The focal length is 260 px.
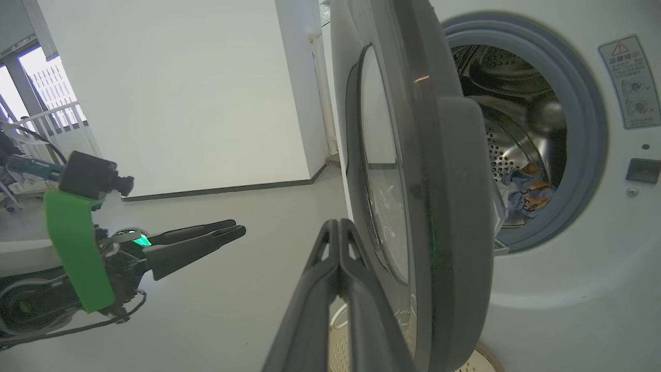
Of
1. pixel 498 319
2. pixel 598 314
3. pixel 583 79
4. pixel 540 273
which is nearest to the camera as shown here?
pixel 583 79

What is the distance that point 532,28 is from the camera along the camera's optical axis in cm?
23.8

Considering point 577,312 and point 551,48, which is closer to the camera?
point 551,48

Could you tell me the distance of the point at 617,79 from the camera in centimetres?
20.7

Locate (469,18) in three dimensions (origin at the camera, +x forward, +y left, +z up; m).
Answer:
(0.276, -0.151, 0.185)

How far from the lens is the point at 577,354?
0.980ft

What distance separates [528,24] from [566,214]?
20.6 centimetres

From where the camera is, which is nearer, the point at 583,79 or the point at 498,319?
the point at 583,79

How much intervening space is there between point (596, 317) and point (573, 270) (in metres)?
0.052

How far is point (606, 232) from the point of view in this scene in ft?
0.825

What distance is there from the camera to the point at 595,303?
268 millimetres

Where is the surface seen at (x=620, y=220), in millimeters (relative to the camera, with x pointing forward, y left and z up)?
(238, -283, -34)

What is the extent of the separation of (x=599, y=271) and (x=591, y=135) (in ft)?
0.489

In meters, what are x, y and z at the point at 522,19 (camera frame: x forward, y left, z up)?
(0.241, -0.186, 0.163)

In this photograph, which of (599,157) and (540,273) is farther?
(540,273)

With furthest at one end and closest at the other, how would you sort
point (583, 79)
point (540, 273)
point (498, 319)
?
point (498, 319) > point (540, 273) > point (583, 79)

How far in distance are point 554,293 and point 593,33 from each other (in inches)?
11.41

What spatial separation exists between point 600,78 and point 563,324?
0.934 ft

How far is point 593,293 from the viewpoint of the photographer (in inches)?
10.62

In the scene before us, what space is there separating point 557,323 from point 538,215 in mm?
142

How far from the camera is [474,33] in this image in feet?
0.907

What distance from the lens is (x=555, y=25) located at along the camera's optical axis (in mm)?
224

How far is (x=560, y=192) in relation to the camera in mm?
277
